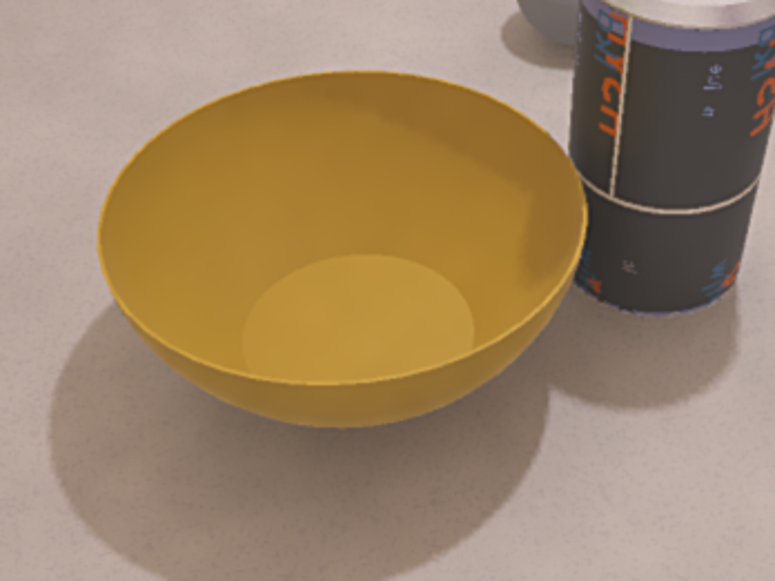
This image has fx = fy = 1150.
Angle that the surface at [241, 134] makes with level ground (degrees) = 71
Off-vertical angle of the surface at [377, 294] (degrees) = 90
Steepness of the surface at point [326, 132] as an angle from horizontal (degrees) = 65
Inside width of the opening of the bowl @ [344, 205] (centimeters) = 14.8
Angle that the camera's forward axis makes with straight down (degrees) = 47
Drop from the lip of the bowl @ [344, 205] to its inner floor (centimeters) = 5.5
